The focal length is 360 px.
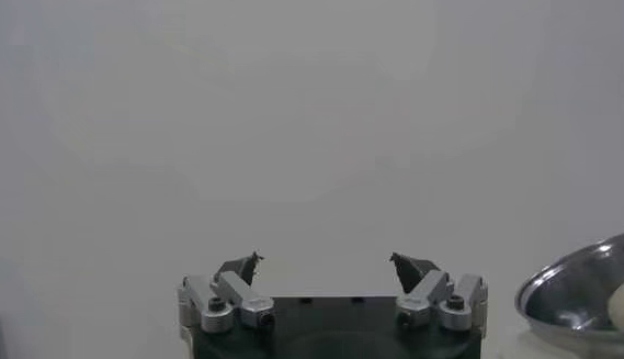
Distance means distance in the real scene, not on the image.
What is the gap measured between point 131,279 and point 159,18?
0.483 metres

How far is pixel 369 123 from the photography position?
0.684 metres

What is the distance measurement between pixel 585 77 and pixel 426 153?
375 mm

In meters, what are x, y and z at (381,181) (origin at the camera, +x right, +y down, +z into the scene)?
(0.128, 0.004, 0.676)

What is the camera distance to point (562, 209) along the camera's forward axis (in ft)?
2.245

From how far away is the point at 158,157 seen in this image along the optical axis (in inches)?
25.71

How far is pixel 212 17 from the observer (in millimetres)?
671

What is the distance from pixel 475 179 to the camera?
0.696 m

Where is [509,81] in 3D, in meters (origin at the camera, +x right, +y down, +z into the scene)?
(0.393, -0.194, 0.725)

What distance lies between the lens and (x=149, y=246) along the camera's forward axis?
2.121 feet

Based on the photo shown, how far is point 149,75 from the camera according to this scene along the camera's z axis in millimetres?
660

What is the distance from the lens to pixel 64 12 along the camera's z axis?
66.2cm

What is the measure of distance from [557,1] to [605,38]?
126 millimetres

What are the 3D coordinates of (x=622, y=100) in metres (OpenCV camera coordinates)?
(0.621, -0.158, 0.731)

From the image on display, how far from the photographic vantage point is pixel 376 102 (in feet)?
2.256

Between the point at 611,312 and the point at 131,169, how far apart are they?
0.717 metres

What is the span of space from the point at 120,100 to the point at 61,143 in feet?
0.430

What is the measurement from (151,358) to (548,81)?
930mm
